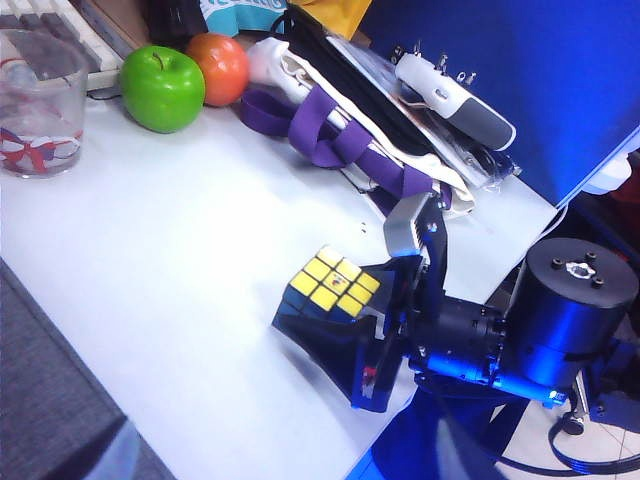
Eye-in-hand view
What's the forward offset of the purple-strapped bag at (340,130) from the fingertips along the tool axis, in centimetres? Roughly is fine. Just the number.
44
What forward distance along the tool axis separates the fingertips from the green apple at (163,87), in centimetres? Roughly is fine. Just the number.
38
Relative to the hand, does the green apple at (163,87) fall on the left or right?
left
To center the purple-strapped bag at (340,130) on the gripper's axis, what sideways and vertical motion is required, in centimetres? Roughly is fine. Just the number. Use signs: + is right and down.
(2, 6)
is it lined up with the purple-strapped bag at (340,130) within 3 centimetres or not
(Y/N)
N.
